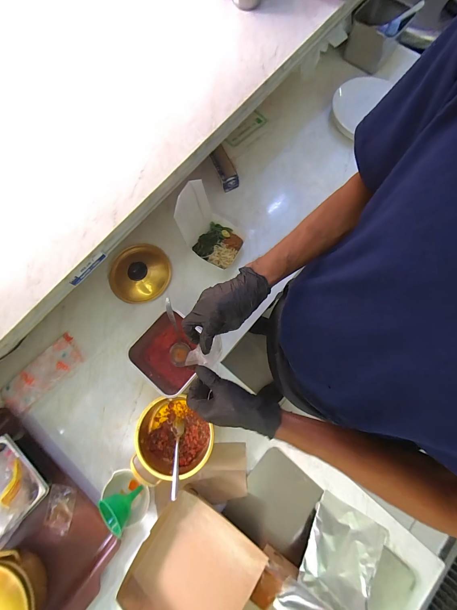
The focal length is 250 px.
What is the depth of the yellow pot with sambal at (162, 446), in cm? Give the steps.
Edge pixels: (180, 395), (180, 482)
True size ≈ 20.5 cm
Apparent size = 482 − 395 = 87 px
Depth = focal length × true size ÷ apparent size = 250 × 20.5 ÷ 87 = 58.9 cm
